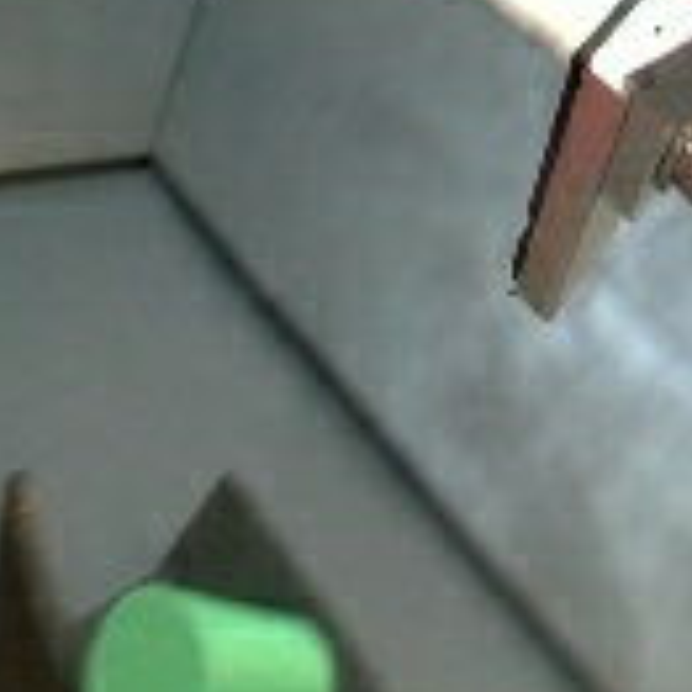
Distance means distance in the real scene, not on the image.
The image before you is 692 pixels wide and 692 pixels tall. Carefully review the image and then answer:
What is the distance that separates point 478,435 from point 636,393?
0.258ft

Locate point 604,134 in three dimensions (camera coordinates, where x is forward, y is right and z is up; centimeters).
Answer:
(10.8, 3.4, 2.1)

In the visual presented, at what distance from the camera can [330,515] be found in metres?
0.389

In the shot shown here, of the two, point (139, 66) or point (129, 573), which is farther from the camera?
point (139, 66)

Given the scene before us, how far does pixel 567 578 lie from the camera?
1.297 ft

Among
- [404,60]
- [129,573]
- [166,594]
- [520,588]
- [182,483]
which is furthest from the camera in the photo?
[404,60]

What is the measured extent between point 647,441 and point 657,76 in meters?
0.330

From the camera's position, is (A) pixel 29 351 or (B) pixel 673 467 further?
(B) pixel 673 467

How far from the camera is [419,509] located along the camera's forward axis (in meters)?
0.419

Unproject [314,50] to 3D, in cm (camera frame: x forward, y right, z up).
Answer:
(51.2, -2.0, 14.0)

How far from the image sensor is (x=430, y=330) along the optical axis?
44.3 centimetres

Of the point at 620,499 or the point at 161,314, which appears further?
the point at 161,314

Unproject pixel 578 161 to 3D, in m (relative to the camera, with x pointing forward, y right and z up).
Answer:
(0.113, 0.032, 0.019)

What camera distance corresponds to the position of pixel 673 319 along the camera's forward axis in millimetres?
425

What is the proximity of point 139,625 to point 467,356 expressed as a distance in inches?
10.26

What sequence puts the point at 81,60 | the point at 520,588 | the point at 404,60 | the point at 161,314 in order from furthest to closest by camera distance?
the point at 404,60 → the point at 81,60 → the point at 161,314 → the point at 520,588

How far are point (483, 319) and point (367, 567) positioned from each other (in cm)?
12.2

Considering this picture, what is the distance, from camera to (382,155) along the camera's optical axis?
48.1 cm

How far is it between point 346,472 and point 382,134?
159 millimetres

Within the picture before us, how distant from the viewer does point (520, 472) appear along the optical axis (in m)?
0.413

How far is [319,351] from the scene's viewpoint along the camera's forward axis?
0.449 m

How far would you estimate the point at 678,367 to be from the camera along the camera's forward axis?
418 millimetres

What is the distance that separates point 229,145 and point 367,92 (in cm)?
8.8
